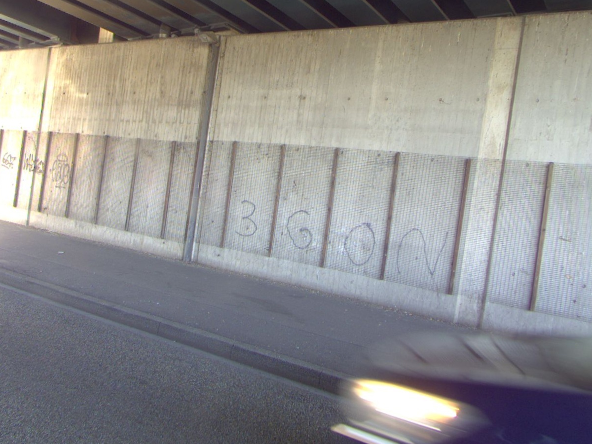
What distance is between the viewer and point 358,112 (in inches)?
330

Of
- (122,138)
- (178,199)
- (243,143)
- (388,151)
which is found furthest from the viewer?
(122,138)

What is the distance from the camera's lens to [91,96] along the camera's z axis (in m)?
11.3

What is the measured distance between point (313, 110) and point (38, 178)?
7860mm

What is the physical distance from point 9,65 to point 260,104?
842cm

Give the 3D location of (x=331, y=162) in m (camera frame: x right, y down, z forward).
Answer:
(0.59, -1.00, 8.54)

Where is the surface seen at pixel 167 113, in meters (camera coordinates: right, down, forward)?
(-2.75, -2.24, 10.19)

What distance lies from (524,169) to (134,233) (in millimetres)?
7601

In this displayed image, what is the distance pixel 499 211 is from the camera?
7.36m

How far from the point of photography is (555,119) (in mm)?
7112

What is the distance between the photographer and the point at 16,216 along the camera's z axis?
12.4m

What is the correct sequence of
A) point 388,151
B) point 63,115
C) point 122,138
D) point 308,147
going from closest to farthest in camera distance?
point 388,151, point 308,147, point 122,138, point 63,115

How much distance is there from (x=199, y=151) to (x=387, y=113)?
3831 mm

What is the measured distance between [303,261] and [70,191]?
6.43 meters

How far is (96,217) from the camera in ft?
36.1

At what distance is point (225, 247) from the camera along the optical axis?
9.43 m

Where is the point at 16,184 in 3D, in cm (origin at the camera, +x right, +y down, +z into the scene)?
(-748, -96, 1241)

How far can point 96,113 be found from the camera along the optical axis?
1122cm

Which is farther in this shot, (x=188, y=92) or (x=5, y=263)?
(x=188, y=92)

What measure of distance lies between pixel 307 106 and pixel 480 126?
289 centimetres

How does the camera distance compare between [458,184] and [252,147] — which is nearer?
[458,184]

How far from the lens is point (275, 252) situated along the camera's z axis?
8.94m

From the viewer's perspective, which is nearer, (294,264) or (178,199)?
(294,264)
